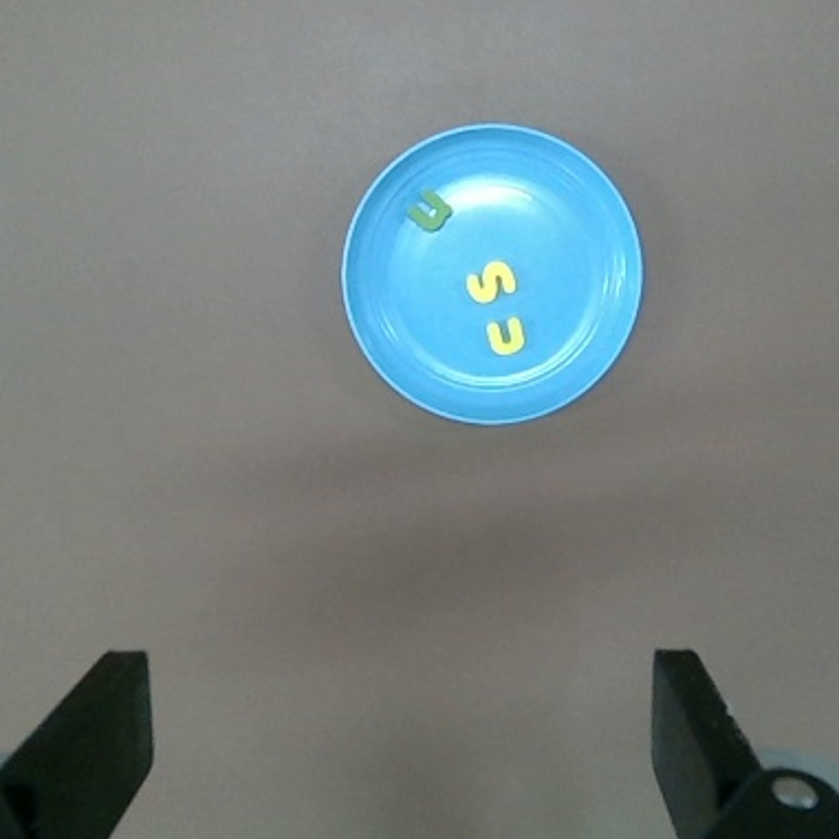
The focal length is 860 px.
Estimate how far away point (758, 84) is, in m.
0.568
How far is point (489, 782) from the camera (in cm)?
63.9
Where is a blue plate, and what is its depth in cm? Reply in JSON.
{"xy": [492, 254], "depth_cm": 57.7}
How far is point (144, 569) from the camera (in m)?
0.615
